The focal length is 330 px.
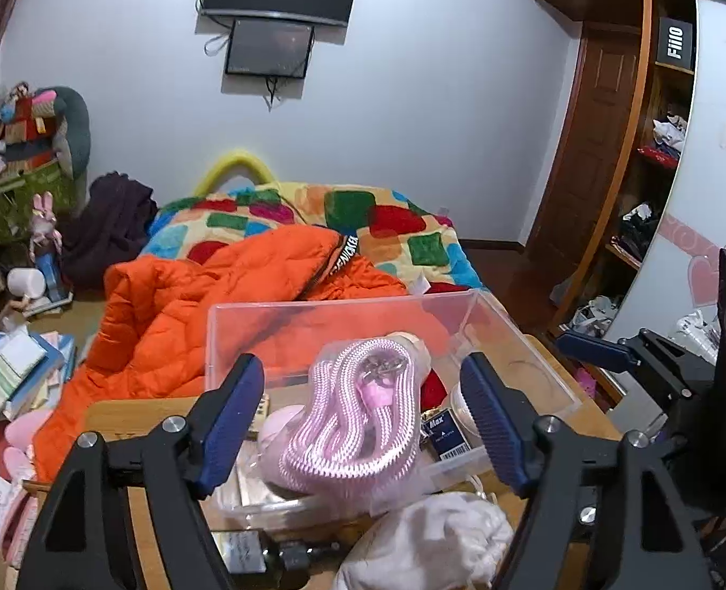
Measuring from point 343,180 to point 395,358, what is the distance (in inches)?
68.87

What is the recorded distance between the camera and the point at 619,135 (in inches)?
56.86

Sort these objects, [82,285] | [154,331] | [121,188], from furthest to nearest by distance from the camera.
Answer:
[121,188] → [82,285] → [154,331]

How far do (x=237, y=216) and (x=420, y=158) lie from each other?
1408mm

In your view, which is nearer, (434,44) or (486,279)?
(434,44)

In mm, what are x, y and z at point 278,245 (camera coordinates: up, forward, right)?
(60, 396, -105)

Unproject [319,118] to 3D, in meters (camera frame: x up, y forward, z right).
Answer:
(0.925, 1.542, -0.233)

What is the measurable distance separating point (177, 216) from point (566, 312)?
68.11 inches

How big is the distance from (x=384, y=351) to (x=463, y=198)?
2.163 meters

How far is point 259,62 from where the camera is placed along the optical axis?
120.8 cm

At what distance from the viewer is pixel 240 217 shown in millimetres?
807

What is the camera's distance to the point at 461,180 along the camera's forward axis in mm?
2048

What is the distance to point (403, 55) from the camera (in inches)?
56.55

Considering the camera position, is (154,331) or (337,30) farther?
(337,30)

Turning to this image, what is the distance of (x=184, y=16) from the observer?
3.185ft

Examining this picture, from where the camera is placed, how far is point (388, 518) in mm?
162

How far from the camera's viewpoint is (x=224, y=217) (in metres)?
0.785
